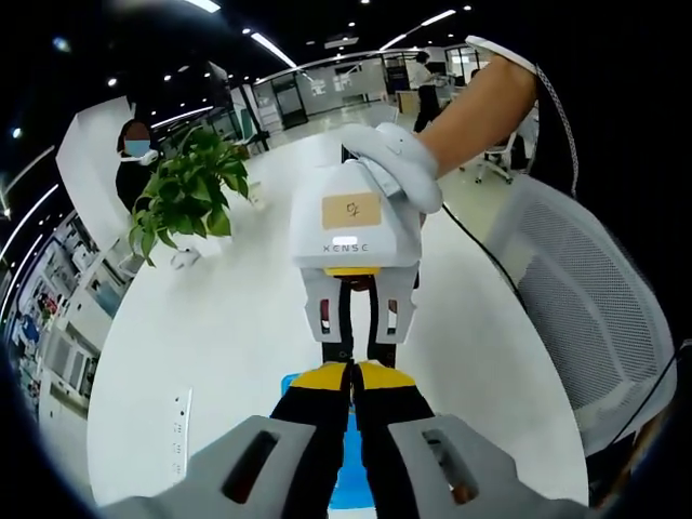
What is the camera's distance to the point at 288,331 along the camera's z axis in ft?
1.144

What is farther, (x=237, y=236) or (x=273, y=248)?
(x=237, y=236)

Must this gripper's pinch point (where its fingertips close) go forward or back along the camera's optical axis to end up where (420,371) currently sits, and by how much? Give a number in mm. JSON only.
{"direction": "forward", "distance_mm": 143}

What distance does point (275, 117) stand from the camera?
5.251 m

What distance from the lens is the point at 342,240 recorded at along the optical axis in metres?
0.093

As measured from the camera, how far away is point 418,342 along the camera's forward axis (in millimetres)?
290

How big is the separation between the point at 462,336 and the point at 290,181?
80.6cm

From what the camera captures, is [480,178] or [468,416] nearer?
[468,416]

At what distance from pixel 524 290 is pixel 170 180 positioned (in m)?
0.790

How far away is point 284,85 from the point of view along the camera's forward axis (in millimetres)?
4652

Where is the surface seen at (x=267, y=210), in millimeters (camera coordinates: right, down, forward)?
(-266, -161, 689)

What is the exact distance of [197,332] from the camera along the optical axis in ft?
1.249

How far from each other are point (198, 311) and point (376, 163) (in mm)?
509

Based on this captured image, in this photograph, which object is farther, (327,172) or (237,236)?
(237,236)

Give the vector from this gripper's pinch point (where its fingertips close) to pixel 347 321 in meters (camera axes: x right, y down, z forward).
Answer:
(-0.006, -0.011, 0.058)

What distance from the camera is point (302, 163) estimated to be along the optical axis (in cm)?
98.1

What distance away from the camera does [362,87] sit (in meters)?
4.823

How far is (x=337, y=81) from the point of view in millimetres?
4700

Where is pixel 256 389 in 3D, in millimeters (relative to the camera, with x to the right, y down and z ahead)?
(-139, 192, 279)

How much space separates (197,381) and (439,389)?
0.391 metres

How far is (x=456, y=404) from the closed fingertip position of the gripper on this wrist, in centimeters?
19.6

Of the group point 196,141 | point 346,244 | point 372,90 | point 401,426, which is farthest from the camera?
point 372,90

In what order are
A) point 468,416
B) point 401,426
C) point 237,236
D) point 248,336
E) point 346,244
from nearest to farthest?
point 401,426 < point 346,244 < point 468,416 < point 248,336 < point 237,236

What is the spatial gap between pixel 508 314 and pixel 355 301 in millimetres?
246

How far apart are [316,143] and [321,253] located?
1375 millimetres

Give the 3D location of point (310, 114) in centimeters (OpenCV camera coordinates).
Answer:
(-109.6, -404.1, 532.3)

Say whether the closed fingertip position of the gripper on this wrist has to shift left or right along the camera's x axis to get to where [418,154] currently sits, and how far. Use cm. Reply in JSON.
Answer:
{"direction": "right", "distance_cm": 2.6}
